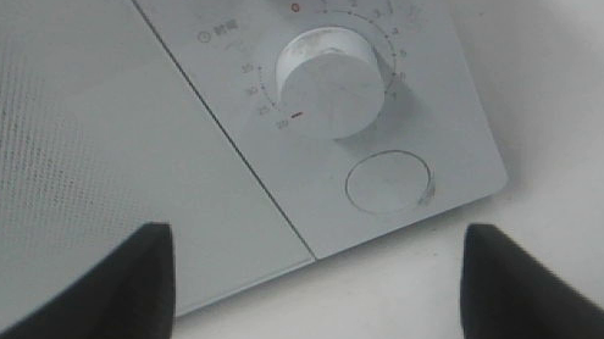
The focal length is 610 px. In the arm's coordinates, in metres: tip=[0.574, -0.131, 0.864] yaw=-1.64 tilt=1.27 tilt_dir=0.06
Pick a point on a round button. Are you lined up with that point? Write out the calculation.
Round button: at (389, 182)
Spot straight below the gripper: below the picture
Offset right in the picture ≈ -0.002 m
Offset up in the picture ≈ 0.103 m
Picture right, in the arm's axes = (cos(yaw), sin(yaw)) = (cos(-1.64), sin(-1.64)) = (-0.069, -0.998)
Picture up, in the arm's axes = (-sin(yaw), cos(yaw)) = (0.998, -0.069)
Move = offset right × picture right + offset up × picture up = -0.002 × (-0.069, -0.998) + 0.103 × (0.998, -0.069) = (0.103, -0.005) m
Goal = tip + move = (0.574, -0.131) + (0.103, -0.005) = (0.677, -0.136) m
Length of the move = √(0.103² + (-0.005)²) = 0.103 m
Lined up (within 0.02 m)? 0.103 ≥ 0.02, so no
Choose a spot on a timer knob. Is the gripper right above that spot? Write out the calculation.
Timer knob: at (327, 74)
Spot straight below the gripper: below the picture
Offset right in the picture ≈ -0.003 m
Offset up in the picture ≈ 0.089 m
Picture right, in the arm's axes = (cos(yaw), sin(yaw)) = (cos(-1.64), sin(-1.64)) = (-0.069, -0.998)
Picture up, in the arm's axes = (-sin(yaw), cos(yaw)) = (0.998, -0.069)
Move = offset right × picture right + offset up × picture up = -0.003 × (-0.069, -0.998) + 0.089 × (0.998, -0.069) = (0.089, -0.003) m
Goal = tip + move = (0.574, -0.131) + (0.089, -0.003) = (0.663, -0.134) m
Length of the move = √(0.089² + (-0.003)²) = 0.089 m
Lined up (within 0.02 m)? 0.089 ≥ 0.02, so no
